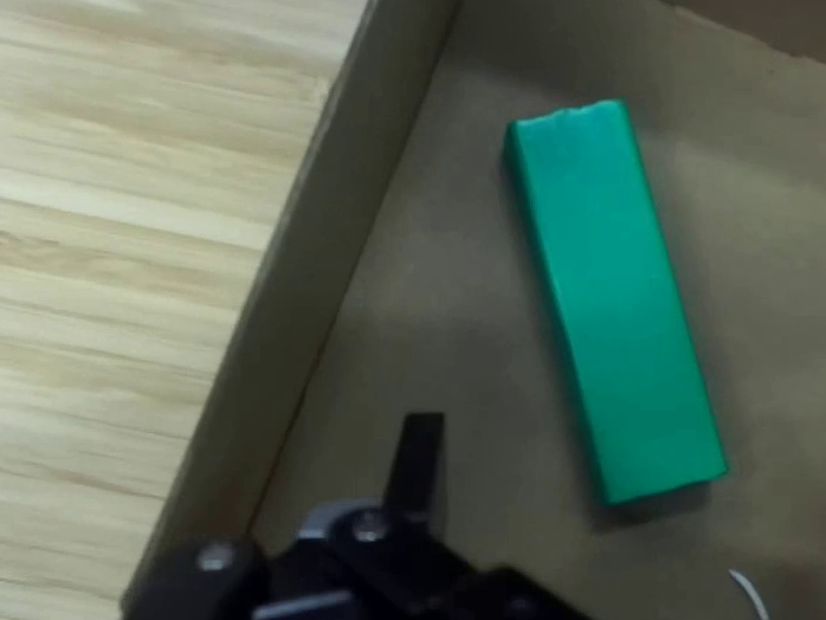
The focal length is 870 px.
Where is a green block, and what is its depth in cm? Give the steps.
Location: (618, 305)
Endpoints: (560, 109), (665, 496)
Apparent span = √((665 − 560)² + (496 − 109)²) = 401 px
Physical span ≈ 8.9 cm
Depth = focal length × physical span / apparent span = 870 × 8.9 / 401 = 19.3 cm
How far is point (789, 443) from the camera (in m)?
0.210
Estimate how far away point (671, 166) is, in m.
0.215
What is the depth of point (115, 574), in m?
0.193
